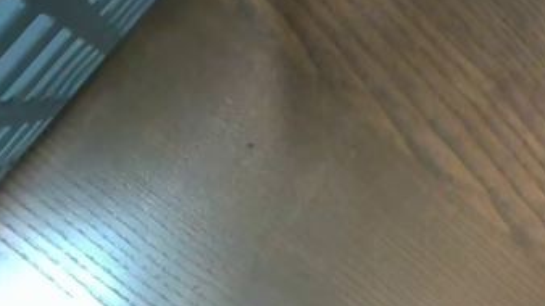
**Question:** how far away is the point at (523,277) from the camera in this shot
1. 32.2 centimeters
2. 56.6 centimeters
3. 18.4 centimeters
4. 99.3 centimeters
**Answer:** 1

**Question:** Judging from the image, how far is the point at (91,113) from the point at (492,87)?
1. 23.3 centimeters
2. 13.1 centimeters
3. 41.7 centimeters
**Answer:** 1

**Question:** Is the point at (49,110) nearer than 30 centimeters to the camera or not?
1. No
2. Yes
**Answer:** 2

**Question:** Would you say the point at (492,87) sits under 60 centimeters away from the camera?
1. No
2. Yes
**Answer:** 2

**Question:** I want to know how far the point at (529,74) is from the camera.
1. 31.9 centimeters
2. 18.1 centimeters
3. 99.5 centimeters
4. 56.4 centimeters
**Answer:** 1

